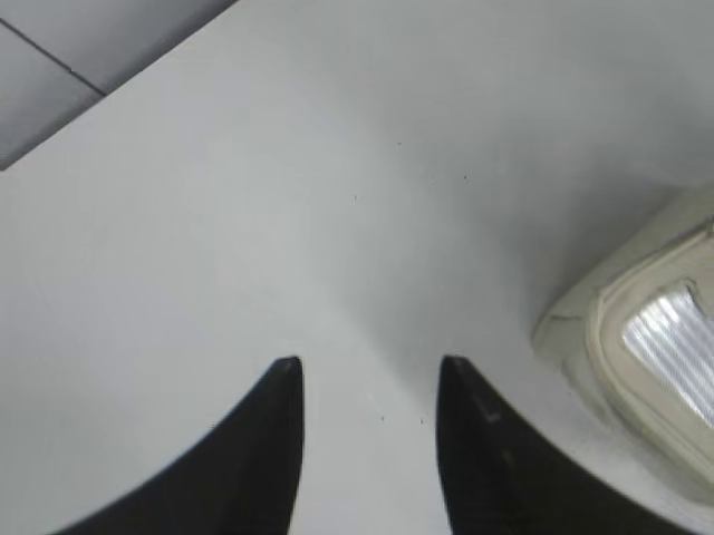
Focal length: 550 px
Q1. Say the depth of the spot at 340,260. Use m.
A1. 0.424 meters

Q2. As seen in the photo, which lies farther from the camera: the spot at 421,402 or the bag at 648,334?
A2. the spot at 421,402

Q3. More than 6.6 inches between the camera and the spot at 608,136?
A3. yep

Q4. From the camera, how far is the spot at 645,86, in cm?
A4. 41.2 centimeters

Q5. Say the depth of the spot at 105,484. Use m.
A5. 0.423 meters

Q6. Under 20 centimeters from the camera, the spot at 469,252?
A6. nope

